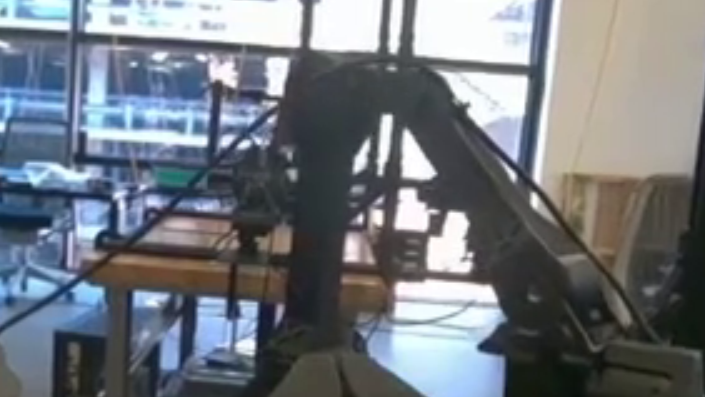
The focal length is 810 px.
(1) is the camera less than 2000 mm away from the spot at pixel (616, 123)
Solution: nope
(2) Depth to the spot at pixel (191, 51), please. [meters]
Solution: I'd estimate 4.408 m.
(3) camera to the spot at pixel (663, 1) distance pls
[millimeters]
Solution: Roughly 4319 mm from the viewpoint.
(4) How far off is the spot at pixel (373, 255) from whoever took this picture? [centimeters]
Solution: Close to 226.7 cm.
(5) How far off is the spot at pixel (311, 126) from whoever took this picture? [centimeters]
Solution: It's 68.8 cm away.
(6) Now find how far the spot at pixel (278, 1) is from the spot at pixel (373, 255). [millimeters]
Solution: Estimated: 2520 mm.
